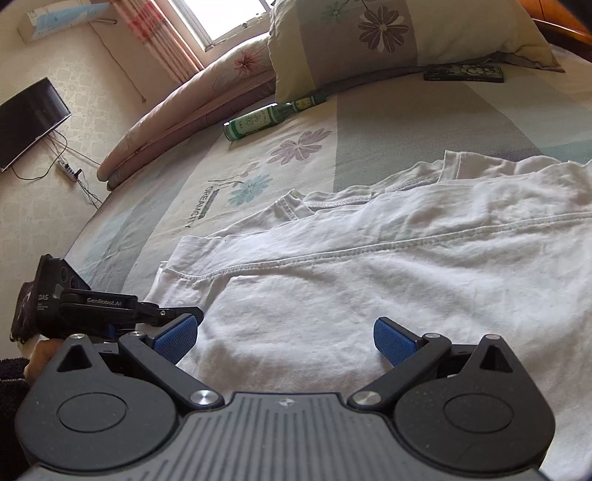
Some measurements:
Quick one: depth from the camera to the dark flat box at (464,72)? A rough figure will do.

About 0.33m from the camera.

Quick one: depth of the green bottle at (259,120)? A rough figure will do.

About 0.54m from the camera.

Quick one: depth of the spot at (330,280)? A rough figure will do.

About 0.20m from the camera.

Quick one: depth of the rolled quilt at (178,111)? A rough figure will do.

About 0.84m from the camera.

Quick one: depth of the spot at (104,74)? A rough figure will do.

About 1.65m from the camera.

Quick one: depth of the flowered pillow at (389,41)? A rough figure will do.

About 0.39m from the camera.

